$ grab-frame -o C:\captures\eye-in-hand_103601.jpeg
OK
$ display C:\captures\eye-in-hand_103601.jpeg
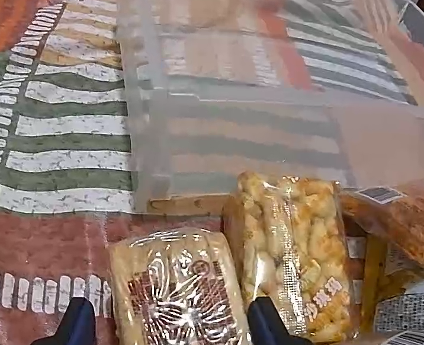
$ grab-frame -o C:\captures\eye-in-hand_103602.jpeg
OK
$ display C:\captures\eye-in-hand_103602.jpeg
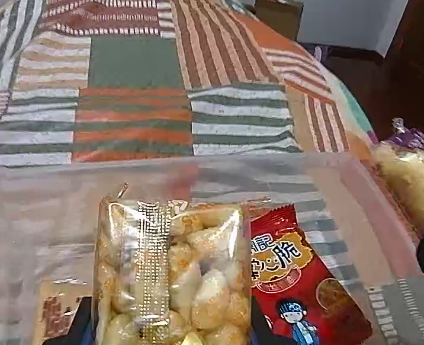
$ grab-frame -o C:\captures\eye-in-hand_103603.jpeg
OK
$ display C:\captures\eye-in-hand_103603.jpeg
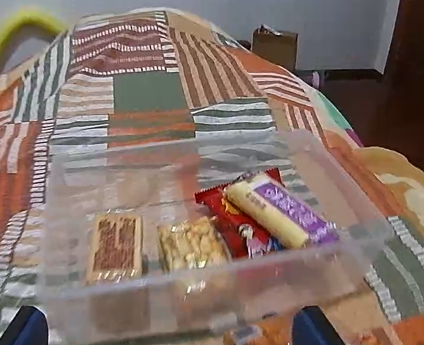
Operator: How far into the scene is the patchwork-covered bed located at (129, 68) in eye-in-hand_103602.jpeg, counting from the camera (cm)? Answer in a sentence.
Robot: The camera is 40.9 centimeters from the patchwork-covered bed located at (129, 68) in eye-in-hand_103602.jpeg.
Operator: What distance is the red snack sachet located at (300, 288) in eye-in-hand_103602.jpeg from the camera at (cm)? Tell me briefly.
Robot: Depth: 21.5 centimeters.
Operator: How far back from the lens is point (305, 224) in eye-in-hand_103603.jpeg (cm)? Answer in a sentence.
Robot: It's roughly 27.9 centimeters from the lens.
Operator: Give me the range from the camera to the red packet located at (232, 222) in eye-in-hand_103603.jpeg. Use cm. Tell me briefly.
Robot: Depth: 31.4 centimeters.
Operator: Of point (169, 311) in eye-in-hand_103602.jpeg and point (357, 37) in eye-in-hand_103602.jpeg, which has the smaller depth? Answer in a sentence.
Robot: Point (169, 311) in eye-in-hand_103602.jpeg is closest.
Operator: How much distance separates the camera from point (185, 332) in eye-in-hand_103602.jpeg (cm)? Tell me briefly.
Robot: Approximately 9.0 centimeters.
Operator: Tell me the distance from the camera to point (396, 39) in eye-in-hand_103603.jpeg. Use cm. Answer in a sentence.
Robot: It's roughly 205.7 centimeters from the lens.
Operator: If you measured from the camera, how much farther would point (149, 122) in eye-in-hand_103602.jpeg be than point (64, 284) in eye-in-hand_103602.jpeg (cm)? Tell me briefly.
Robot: Around 19.6 centimeters deeper.
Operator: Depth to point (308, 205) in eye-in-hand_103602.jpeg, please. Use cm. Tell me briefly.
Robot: 31.7 centimeters.
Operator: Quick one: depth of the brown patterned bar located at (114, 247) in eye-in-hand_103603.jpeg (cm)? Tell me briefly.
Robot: 24.5 centimeters, roughly.
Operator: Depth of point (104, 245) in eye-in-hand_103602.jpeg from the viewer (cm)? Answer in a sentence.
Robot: It's 9.7 centimeters away.
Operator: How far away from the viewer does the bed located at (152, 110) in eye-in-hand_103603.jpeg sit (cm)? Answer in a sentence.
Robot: The camera is 52.4 centimeters from the bed located at (152, 110) in eye-in-hand_103603.jpeg.
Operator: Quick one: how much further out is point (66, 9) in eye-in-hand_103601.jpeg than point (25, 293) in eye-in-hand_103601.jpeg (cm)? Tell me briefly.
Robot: By about 12.0 centimeters.
